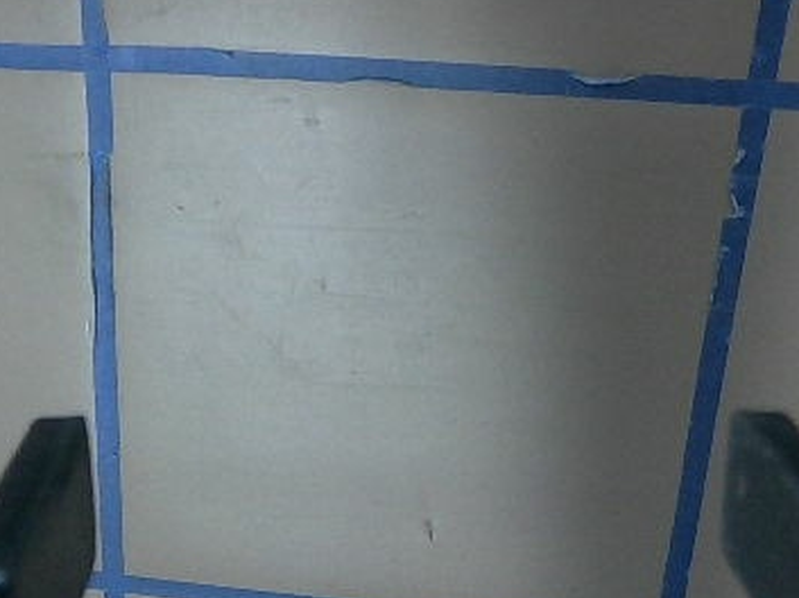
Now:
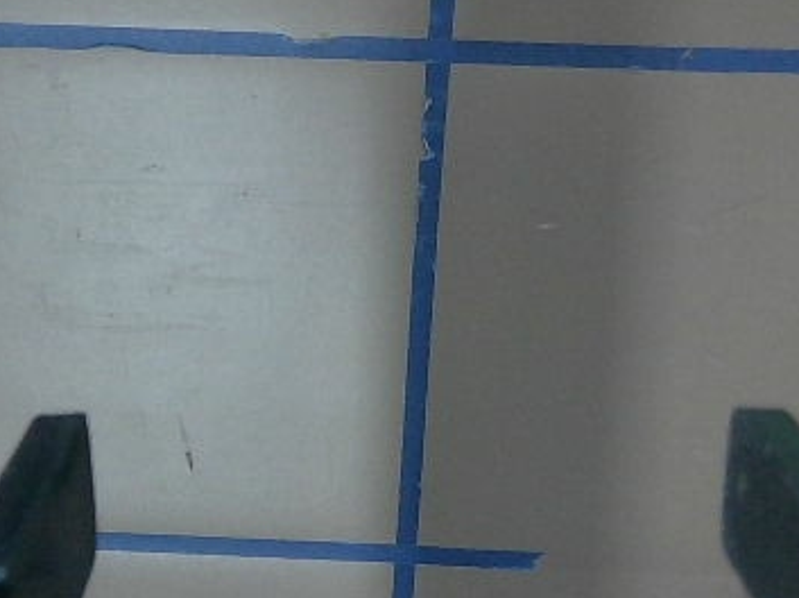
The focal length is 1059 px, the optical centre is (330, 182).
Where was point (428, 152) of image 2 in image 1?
[736, 210]
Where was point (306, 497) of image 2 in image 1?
[557, 576]
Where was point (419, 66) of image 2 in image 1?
[733, 112]
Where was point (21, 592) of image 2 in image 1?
on the gripper
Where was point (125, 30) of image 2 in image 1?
[390, 62]
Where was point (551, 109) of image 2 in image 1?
out of view
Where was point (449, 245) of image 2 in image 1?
[749, 314]
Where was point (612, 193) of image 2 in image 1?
out of view
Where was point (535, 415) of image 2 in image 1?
out of view
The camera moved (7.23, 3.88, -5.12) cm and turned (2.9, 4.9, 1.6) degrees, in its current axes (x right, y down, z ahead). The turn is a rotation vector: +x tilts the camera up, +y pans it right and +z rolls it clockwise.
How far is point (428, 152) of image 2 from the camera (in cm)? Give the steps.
In image 1: (736, 210)
Lens distortion: small
With the camera's turn undone = (736, 210) rotated by (-2.9, -4.9, -1.6) degrees = (637, 252)
Shift in x = 637 − 428 = 209 px
Pixels from centre = 637 − 330 = 307 px
Depth = (focal length × move right − pixels from centre × move ahead) ÷ shift = (1059 × 7.23 − 307 × (-5.12)) ÷ 209 = (7656.57 − (-1571.84)) ÷ 209 = 9228.41 ÷ 209 = 44.2 cm
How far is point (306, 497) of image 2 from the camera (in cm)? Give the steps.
In image 1: (557, 576)
Lens distortion: small
With the camera's turn undone = (557, 576) rotated by (-2.9, -4.9, -1.6) degrees = (479, 626)
Shift in x = 479 − 306 = 173 px
Pixels from centre = 479 − 330 = 149 px
Depth = (focal length × move right − pixels from centre × move ahead) ÷ shift = (1059 × 7.23 − 149 × (-5.12)) ÷ 173 = (7656.57 − (-762.88)) ÷ 173 = 8419.45 ÷ 173 = 48.7 cm
